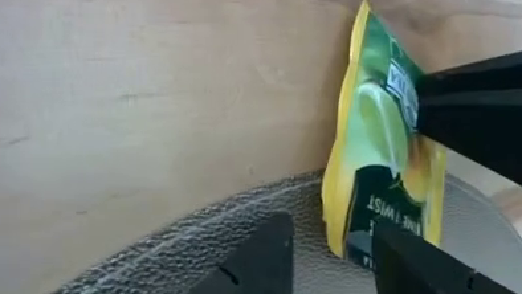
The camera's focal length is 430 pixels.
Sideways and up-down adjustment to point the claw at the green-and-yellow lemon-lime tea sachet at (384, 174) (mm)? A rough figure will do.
right: 15 and up: 8
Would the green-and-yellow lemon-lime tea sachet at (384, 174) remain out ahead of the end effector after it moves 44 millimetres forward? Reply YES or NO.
NO
